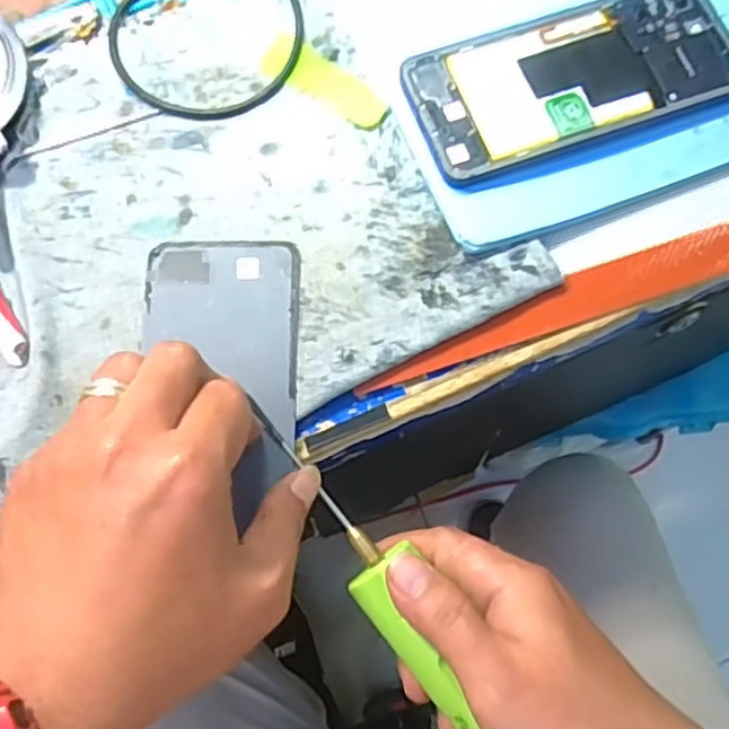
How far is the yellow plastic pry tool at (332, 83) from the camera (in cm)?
37.0
